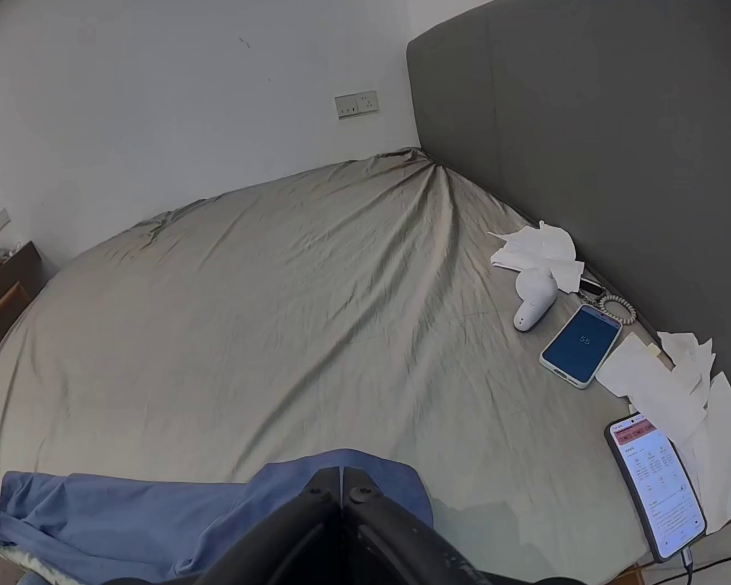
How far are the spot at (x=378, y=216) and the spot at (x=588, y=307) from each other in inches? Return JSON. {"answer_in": 20.3}
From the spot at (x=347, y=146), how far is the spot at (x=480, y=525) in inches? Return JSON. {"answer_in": 55.8}
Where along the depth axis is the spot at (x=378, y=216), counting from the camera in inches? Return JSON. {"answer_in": 30.3}
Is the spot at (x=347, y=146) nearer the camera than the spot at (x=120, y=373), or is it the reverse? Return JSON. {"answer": "spot at (x=120, y=373)"}
